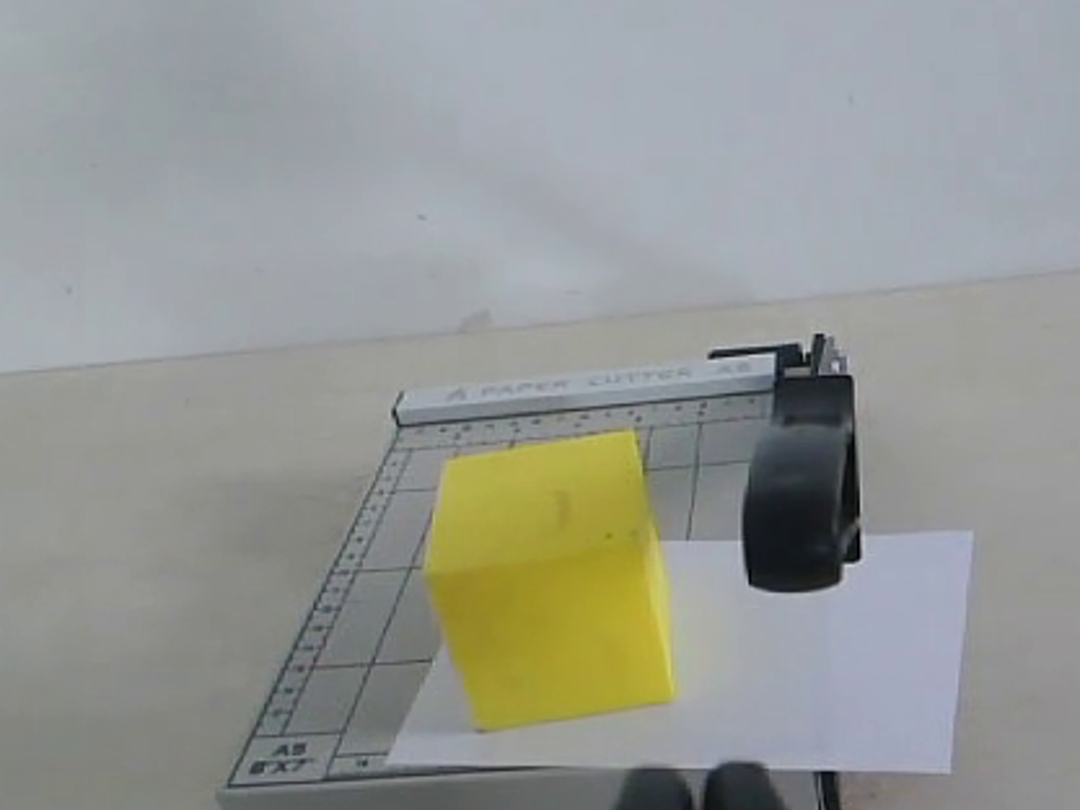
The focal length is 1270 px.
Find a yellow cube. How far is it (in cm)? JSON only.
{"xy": [542, 549], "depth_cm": 34.7}
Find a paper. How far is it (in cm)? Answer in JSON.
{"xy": [824, 679], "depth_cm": 37.5}
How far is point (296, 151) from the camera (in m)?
0.636
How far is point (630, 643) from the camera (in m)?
0.363
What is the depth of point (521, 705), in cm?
37.2
